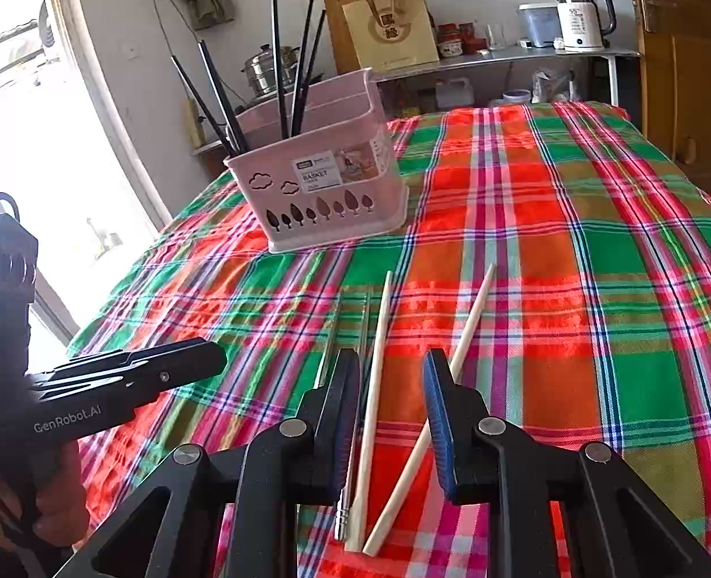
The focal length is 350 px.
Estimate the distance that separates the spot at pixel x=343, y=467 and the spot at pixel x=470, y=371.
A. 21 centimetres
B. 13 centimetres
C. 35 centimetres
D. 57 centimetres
B.
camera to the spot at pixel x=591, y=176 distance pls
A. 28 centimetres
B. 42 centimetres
A.
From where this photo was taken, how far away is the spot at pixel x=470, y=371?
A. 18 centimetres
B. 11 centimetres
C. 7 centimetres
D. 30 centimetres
A.
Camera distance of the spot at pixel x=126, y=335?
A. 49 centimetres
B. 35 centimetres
B.
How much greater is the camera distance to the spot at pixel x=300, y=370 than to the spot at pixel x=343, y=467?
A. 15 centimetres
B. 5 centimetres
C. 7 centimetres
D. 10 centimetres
A.
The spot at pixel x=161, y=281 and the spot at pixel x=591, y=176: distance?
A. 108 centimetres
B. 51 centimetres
B.
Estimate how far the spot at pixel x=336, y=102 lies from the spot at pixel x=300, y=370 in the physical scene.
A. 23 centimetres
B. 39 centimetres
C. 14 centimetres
A.
